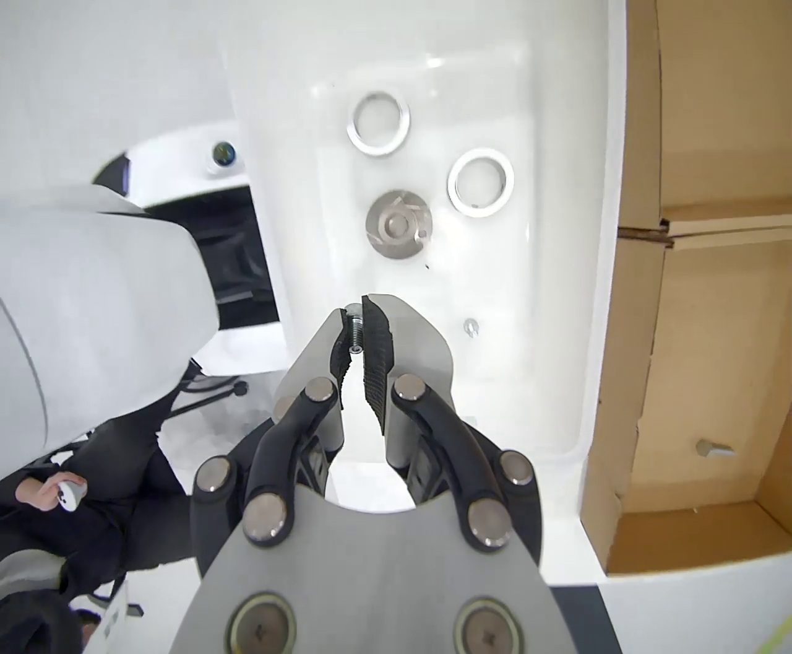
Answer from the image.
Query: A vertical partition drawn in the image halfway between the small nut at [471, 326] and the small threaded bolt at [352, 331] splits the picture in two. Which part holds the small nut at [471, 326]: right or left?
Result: right
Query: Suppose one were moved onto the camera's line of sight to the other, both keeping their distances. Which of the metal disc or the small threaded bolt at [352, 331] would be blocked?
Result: the metal disc
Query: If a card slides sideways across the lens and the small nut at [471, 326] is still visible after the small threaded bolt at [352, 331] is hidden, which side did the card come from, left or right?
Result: left
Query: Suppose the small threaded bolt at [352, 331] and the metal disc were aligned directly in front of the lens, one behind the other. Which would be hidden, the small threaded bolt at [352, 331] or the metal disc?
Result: the metal disc
